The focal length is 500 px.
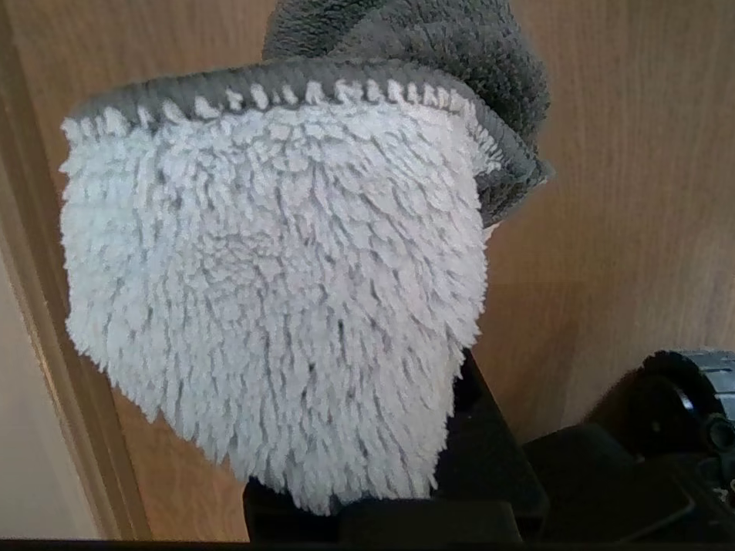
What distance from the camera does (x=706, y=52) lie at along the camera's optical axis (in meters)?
0.42

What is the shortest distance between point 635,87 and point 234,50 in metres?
0.33

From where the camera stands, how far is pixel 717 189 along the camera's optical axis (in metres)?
0.46

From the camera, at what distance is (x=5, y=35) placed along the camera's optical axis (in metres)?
0.40

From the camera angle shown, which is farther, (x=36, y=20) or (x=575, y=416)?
(x=575, y=416)

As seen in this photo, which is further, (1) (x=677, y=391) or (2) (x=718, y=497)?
(1) (x=677, y=391)

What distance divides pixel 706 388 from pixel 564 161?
0.21 m

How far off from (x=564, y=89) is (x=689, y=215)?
0.16 m

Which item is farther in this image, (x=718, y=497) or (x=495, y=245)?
(x=495, y=245)

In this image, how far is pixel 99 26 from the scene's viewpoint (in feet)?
1.29

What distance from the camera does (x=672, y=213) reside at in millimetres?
468

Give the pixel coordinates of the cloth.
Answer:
[269, 307]

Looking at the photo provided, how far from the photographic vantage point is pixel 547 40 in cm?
41.7

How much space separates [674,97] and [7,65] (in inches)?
21.90

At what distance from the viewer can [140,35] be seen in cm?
39.6

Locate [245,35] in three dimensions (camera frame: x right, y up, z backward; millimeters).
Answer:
(-98, 193, -398)

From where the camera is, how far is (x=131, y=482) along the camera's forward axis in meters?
0.55

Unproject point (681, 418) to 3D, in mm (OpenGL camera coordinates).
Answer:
(255, -117, -429)
